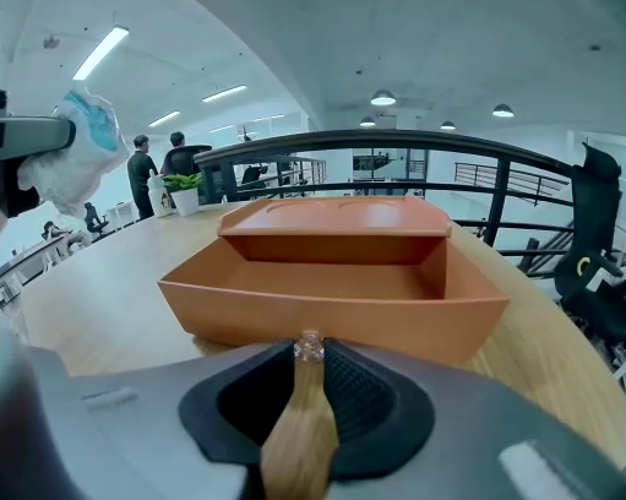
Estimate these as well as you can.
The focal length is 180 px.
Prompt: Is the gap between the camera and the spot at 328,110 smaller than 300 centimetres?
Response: No.

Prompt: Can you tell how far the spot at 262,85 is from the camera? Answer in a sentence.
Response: I'd estimate 386 centimetres.

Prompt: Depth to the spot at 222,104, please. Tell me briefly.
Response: Around 417 centimetres.

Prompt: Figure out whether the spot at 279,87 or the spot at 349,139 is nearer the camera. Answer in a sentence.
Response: That's the spot at 349,139.

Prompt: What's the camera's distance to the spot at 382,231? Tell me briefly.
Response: 17 centimetres or so.

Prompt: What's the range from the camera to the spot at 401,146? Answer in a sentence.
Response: That's 71 centimetres.

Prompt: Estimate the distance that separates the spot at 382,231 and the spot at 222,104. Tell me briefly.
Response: About 636 centimetres apart.

